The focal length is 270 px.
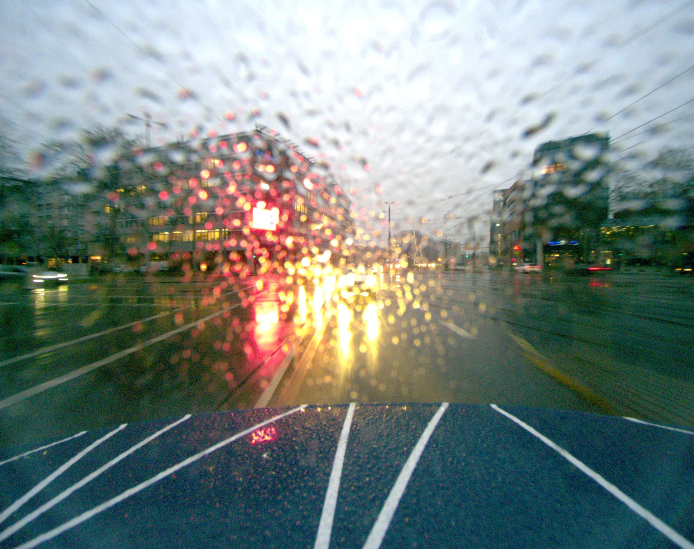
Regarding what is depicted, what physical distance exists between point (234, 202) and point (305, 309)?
145ft

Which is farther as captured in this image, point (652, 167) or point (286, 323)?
point (652, 167)

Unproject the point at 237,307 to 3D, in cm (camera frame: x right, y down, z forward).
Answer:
(-423, 127, 1072)

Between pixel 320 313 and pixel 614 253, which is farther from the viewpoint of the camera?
pixel 614 253

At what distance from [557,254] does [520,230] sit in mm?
10040

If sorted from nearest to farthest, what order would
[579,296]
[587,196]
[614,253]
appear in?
[579,296] → [587,196] → [614,253]

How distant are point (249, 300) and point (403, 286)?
9.75 m

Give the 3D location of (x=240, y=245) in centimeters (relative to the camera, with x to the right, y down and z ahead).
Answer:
(-1835, -509, 4775)

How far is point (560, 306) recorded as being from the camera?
9.63 metres

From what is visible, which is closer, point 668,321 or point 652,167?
point 668,321

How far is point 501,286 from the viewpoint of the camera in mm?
17108

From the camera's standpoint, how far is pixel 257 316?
8979 millimetres

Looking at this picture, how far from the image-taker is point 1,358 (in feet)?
18.2

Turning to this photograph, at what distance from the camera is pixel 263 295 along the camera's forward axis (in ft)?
47.3

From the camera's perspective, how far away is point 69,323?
27.7ft

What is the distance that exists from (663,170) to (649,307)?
56573 millimetres

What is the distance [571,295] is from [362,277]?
961 centimetres

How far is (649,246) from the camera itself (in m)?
64.3

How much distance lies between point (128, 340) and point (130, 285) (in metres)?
16.9

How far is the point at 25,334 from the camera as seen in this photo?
7.39 metres

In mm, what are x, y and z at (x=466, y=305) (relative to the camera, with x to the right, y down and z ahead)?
(4437, 1146, 10154)

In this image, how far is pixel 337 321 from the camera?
25.7 feet

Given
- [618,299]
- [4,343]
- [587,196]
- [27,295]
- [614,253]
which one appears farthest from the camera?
[614,253]
